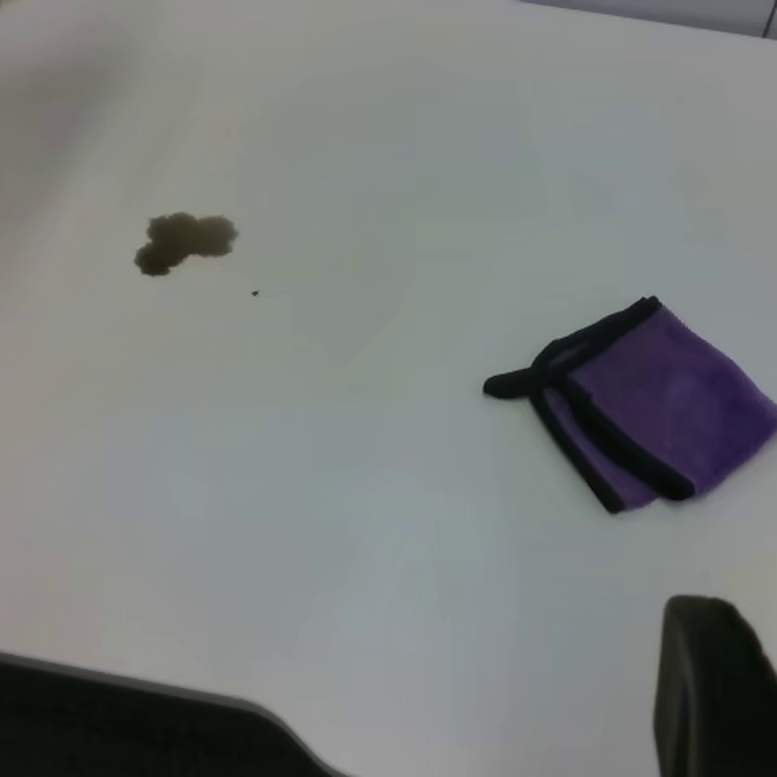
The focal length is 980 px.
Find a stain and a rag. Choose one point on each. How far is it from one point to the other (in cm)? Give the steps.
Stain: pixel (185, 240), depth: about 62.1 cm
Rag: pixel (653, 402), depth: about 54.9 cm
Gap across the image: about 29.4 cm
Depth gap = 62.1 - 54.9 = 7.2 cm
Total distance = sqrt(gap across the image^2 + depth gap^2) = sqrt(29.4^2 + 7.2^2) = 30.3 cm
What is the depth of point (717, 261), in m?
0.62
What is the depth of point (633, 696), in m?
0.47
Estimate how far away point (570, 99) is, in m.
0.70
